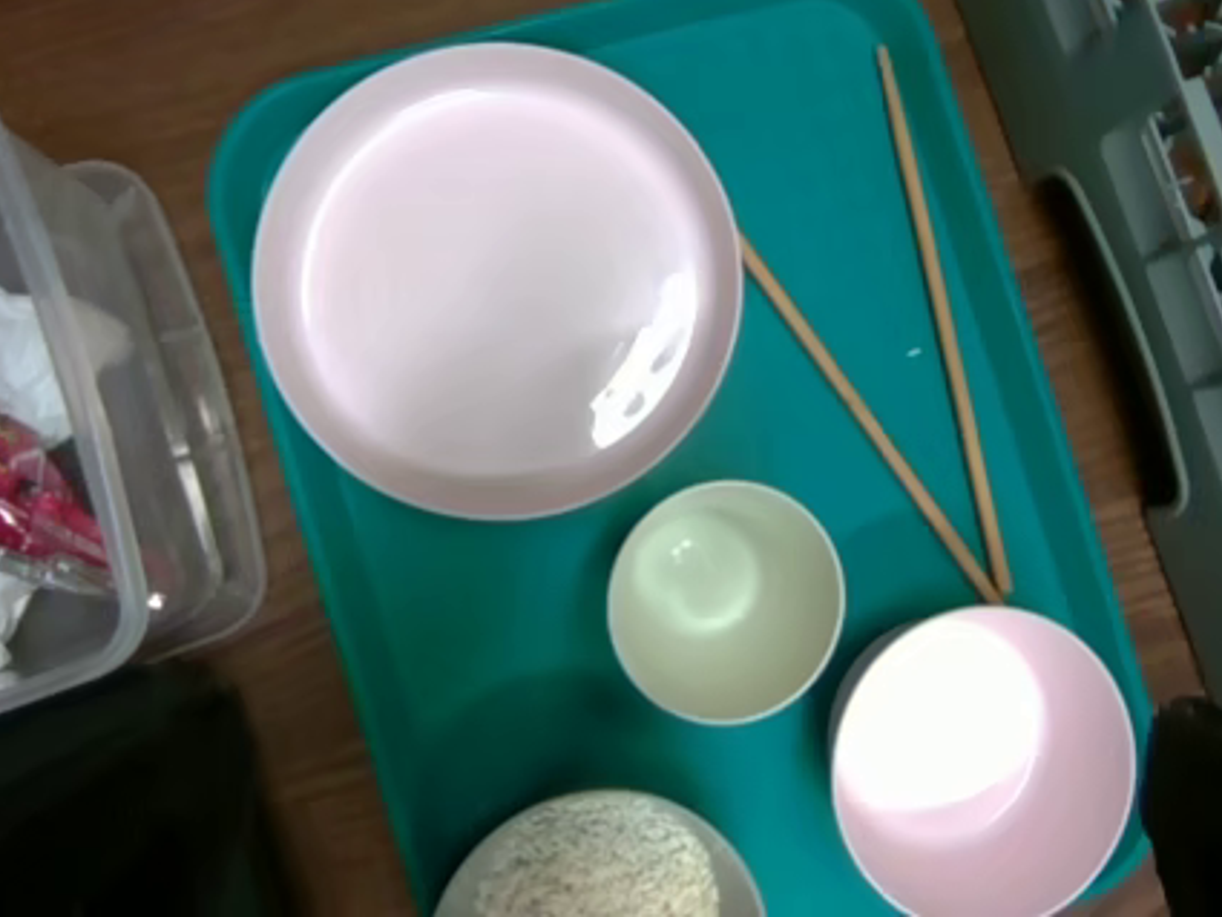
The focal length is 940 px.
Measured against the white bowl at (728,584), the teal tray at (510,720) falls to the left in the image.
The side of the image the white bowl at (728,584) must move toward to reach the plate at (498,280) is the left.
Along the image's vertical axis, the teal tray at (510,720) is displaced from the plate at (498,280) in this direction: down.
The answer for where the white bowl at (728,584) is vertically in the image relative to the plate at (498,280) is down.
